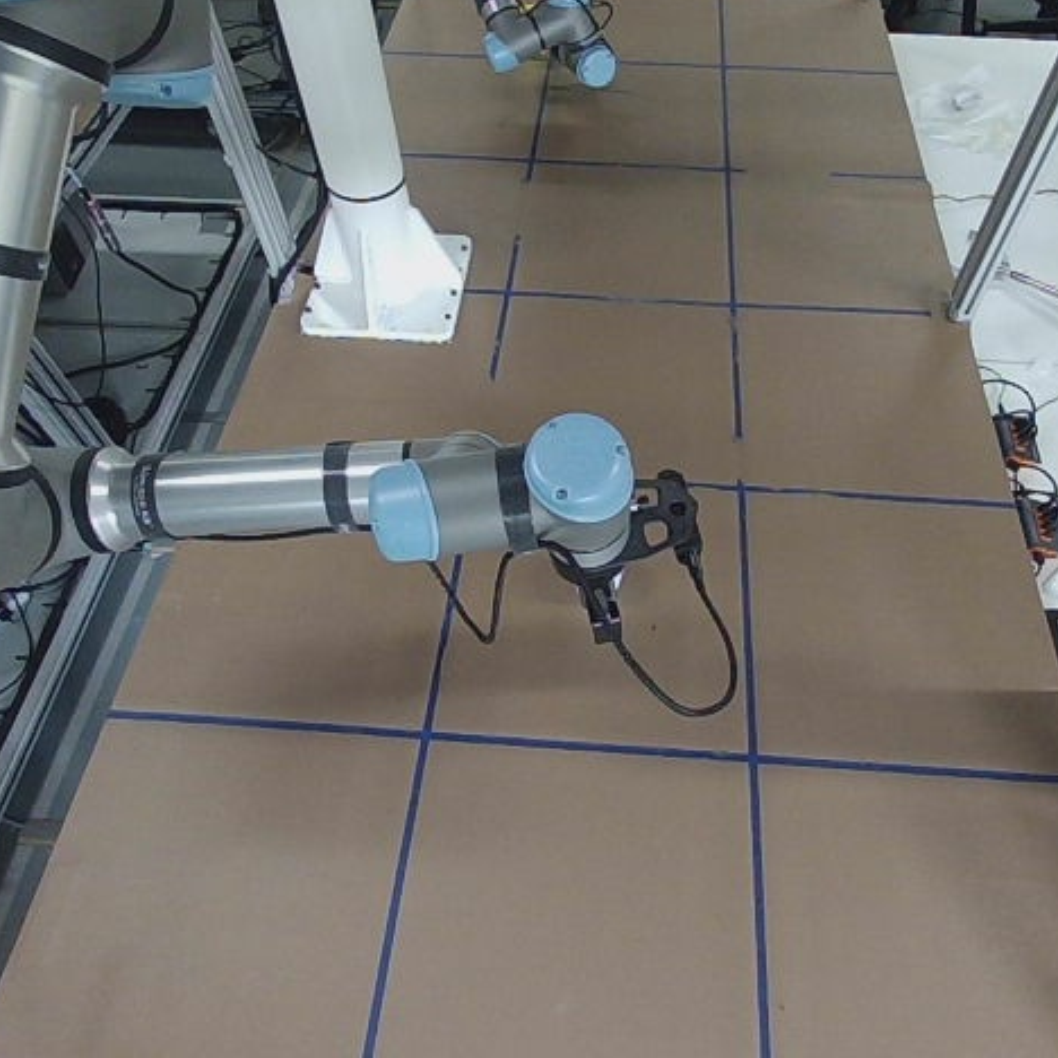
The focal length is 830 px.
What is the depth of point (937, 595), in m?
1.136
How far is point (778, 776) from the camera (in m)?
0.994
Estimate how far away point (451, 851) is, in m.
0.948
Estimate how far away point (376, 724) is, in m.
1.030
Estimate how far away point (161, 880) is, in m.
0.931
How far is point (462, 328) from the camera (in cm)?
142.6
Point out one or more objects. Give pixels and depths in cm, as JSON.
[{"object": "white pedestal column", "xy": [378, 270], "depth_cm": 137.1}]
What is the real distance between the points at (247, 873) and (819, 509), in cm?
87.9
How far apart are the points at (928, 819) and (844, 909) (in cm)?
15.0
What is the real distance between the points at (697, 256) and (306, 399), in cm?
75.1
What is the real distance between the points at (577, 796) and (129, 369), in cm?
201.0
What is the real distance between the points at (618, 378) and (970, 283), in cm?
60.2
